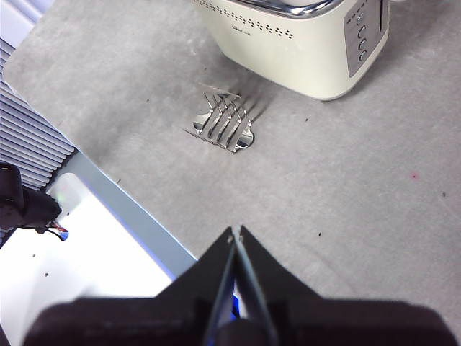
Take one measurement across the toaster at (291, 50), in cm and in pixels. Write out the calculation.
Real span ≈ 23.1 cm
Edge pixels: (221, 50), (380, 50)
Span in the image = 380 − 221 = 159 px
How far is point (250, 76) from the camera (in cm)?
52.9
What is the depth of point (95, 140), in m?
0.609
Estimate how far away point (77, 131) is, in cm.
63.4
